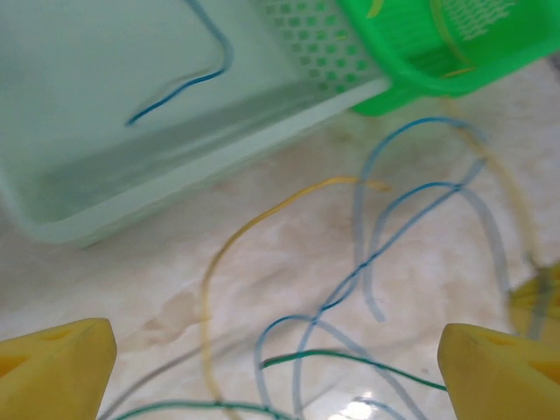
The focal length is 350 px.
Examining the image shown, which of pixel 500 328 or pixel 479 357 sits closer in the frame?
pixel 479 357

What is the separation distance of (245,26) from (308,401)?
32.6 centimetres

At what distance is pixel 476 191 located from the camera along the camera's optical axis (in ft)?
1.19

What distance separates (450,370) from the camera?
3.54 inches

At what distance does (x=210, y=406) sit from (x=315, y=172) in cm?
19.9

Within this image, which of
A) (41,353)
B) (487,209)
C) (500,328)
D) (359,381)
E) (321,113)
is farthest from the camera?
(487,209)

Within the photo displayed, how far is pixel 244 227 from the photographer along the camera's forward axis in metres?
0.27

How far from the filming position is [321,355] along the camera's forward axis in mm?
261

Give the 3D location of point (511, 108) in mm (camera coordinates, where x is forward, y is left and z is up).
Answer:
(423, -295, 130)

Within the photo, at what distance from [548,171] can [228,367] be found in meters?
0.43

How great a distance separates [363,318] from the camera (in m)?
0.28

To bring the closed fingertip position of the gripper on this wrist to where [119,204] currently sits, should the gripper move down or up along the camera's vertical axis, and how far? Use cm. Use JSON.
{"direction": "up", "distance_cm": 3.8}

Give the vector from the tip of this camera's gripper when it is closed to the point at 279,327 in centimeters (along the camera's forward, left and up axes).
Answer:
(16.3, -0.3, -5.2)

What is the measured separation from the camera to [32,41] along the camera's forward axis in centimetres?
25.8

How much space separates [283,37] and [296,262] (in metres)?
0.21

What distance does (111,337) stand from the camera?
9.6 centimetres

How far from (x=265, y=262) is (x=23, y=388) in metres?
0.21

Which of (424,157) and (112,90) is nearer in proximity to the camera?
(112,90)

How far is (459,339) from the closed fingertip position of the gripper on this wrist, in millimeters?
47

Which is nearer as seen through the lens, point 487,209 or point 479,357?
point 479,357

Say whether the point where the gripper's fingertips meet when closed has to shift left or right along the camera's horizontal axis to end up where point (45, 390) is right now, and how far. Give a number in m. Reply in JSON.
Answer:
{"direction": "left", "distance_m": 0.047}

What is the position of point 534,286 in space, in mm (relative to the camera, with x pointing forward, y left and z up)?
(160, -122, -35)

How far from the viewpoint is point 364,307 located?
0.930 ft

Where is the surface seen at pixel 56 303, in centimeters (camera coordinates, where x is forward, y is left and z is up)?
(21.7, 13.9, -5.8)

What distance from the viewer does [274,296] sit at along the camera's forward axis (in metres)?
0.26

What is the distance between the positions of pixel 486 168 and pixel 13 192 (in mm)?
419

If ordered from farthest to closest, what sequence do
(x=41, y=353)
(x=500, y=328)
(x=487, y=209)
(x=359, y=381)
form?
(x=487, y=209)
(x=500, y=328)
(x=359, y=381)
(x=41, y=353)
